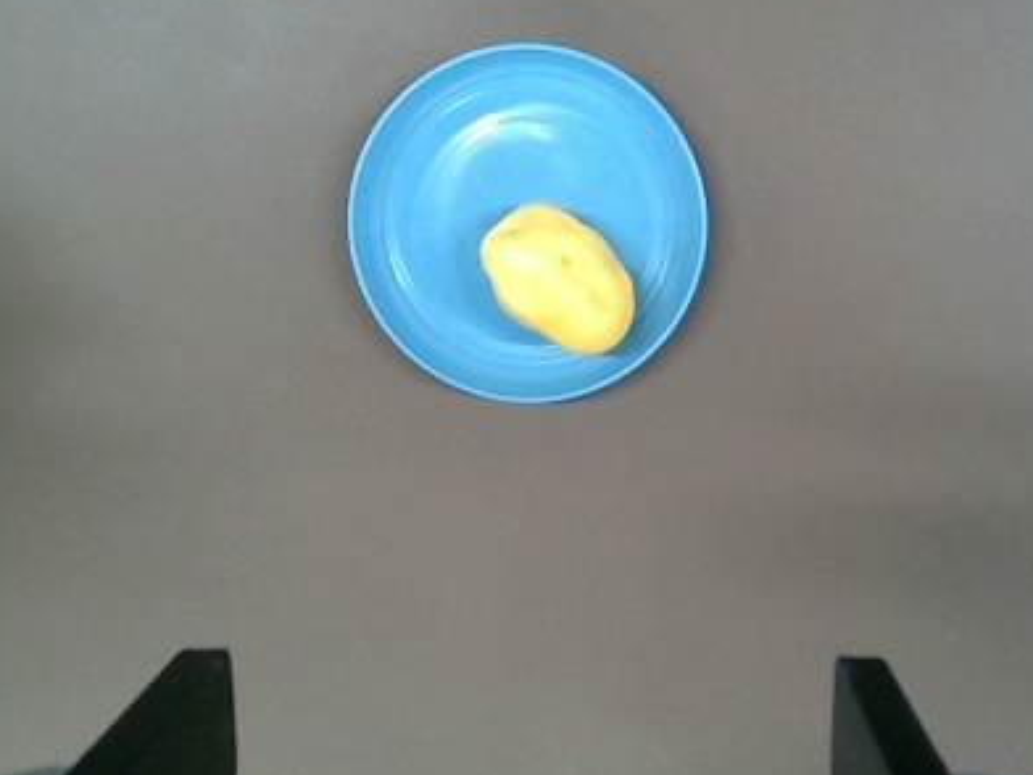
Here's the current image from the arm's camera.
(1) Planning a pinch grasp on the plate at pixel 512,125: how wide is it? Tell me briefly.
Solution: About 20.0 cm across.
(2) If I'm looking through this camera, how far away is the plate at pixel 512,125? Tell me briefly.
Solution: Somewhere near 57.6 cm.
